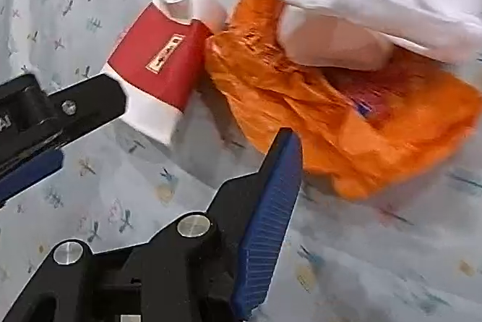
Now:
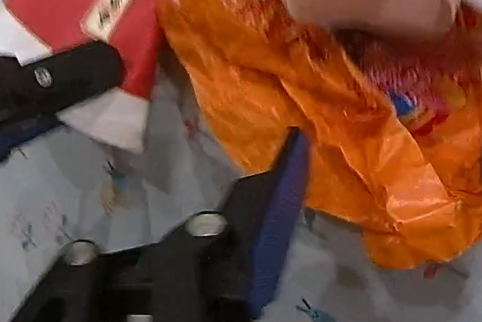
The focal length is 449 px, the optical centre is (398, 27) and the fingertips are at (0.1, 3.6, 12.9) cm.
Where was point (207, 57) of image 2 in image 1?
[238, 86]
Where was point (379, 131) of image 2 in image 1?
[345, 122]
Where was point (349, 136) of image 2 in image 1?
[328, 127]
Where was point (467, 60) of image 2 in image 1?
[402, 80]
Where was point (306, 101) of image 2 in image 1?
[301, 109]
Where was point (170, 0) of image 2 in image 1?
[213, 51]
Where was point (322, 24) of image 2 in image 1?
[307, 64]
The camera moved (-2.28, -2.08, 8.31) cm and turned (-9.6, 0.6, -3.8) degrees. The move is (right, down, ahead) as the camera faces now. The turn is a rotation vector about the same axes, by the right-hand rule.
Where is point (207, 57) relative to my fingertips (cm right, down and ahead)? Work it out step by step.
Same point in image 1: (238, 86)
Lens distortion: large, but it mostly cancels out here
Corrected for the turn = (238, 86) rotated by (9.6, -0.6, 3.8) degrees = (233, 0)
Shift in y = 0 − 57 = -57 px
Pixels from centre = 0 − 27 = -27 px
Depth = (focal length × move down − pixels from centre × move ahead) / shift = (449 × (-2.08) − (-27) × 8.31) / (-57) = (-933.92 − (-224.37)) / (-57) = -709.55 / (-57) = 12.4 cm
Right of the camera ≈ -5.7 cm
Down from the camera ≈ 0.9 cm
From the fingertips = (right, down, depth) − fingertips = (-5.7, 0.9, 12.4) − (0.1, 3.6, 12.9) = (-5.8, -2.7, -0.5) cm
Between the fingers? no
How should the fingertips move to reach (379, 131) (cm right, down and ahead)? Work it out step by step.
Same point in image 1: (345, 122)
Lens distortion: small
Corrected for the turn = (345, 122) rotated by (9.6, -0.6, 3.8) degrees = (338, 42)
Shift in y = 42 − 131 = -89 px
Pixels from centre = 42 − 27 = 15 px
Depth = (focal length × move down − pixels from centre × move ahead) / shift = (449 × (-2.08) − 15 × 8.31) / (-89) = (-933.92 − 124.65) / (-89) = -1058.57 / (-89) = 11.9 cm
Right of the camera = (x − centre x) × depth / focal length = (379 − 398) × 11.9 / 449 = -0.5 cm
Down from the camera = (y − centre y) × depth / focal length = (131 − 27) × 11.9 / 449 = 2.8 cm
From the fingertips = (right, down, depth) − fingertips = (-0.5, 2.8, 11.9) − (0.1, 3.6, 12.9) = (-0.6, -0.8, -1.0) cm
Between the fingers? maybe
